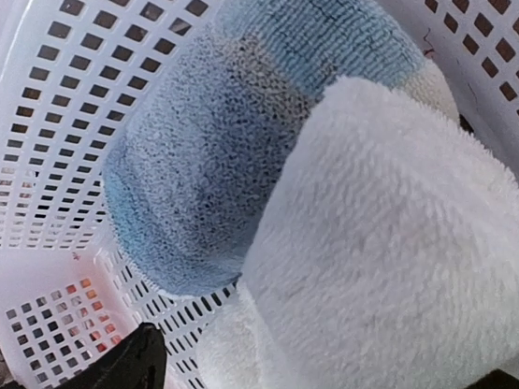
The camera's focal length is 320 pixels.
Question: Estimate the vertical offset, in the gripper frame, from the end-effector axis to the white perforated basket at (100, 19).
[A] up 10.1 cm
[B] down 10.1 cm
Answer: [A]

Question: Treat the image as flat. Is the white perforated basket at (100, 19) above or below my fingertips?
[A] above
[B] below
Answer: [A]

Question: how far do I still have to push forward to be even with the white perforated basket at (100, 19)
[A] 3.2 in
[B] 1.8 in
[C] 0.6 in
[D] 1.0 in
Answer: [B]

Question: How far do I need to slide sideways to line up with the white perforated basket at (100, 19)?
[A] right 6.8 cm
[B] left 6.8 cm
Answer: [B]

